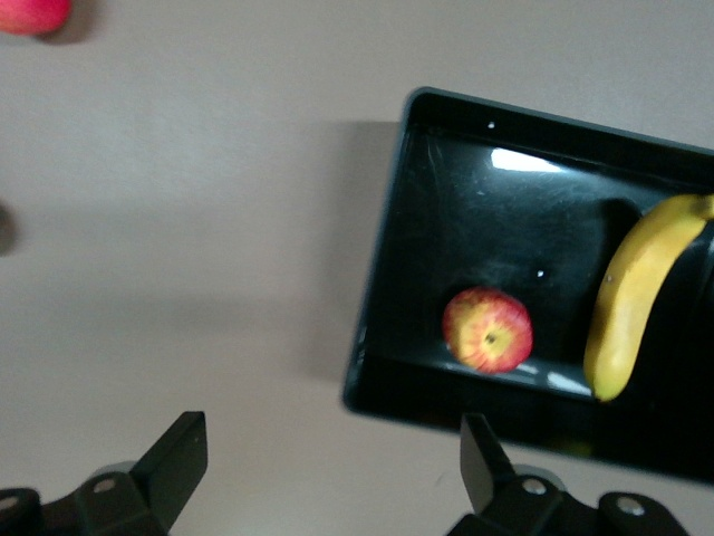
Which side edge of the image is the apple at pixel (x=486, y=326) not nearer to than the banana at pixel (x=640, y=265), right or left? Answer: right
Sweeping a vertical line from the image's left edge toward its right, would it reach the banana at pixel (x=640, y=265) before the apple at pixel (x=486, y=326)? Answer: no
